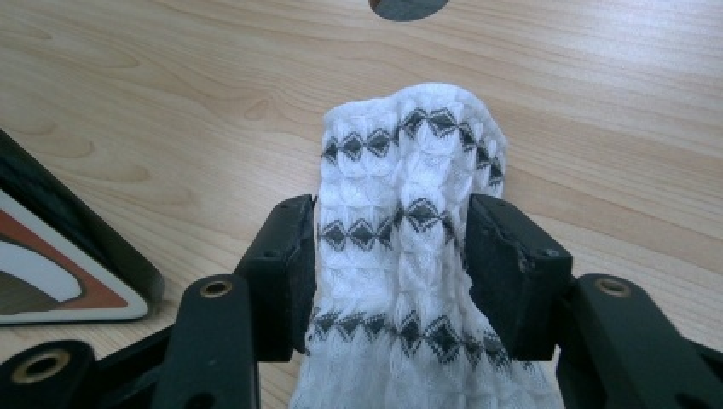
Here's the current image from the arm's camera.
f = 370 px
Give me the direct distance from the point at (140, 367) to the point at (444, 225). (in centimetres) About 7.1 centimetres.
Give me the direct distance from the point at (461, 208) to the point at (640, 230). (in centimetres) About 8.5 centimetres.
Give me the direct distance from the point at (246, 161) to the point at (507, 338). (in centimetres) About 15.3 centimetres.
Depth estimate for the point at (79, 43), please. (in centimetres) 26.4 centimetres or so.
From the camera, how far is the point at (461, 208)? (in centimetres) 10.6 centimetres, roughly.
How far is the point at (640, 230) from me, looking through this camera? (in centimetres) It's about 14.0 centimetres away.
So how far away from us is the point at (140, 367) in this picture? (in centimetres) It's 6.3 centimetres away.
